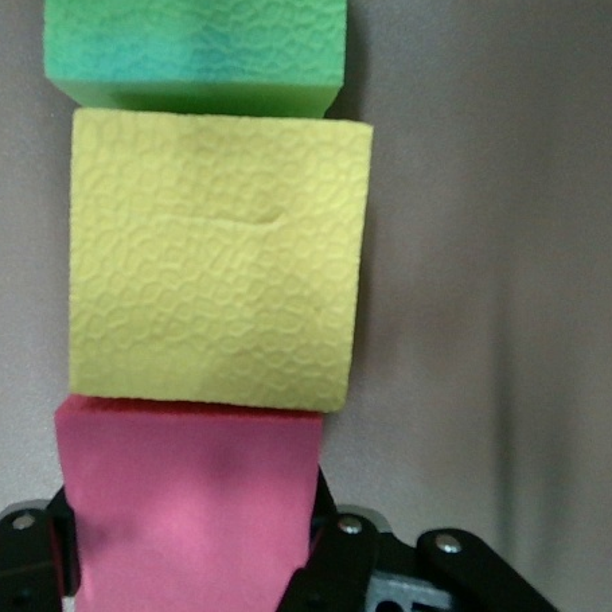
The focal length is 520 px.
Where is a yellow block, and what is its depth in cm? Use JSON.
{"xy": [217, 225], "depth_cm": 10.8}
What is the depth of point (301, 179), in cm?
10.8
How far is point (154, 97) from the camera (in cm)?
10.9
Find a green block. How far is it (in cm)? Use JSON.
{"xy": [168, 39], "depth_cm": 10.2}
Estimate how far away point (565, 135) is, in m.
0.160
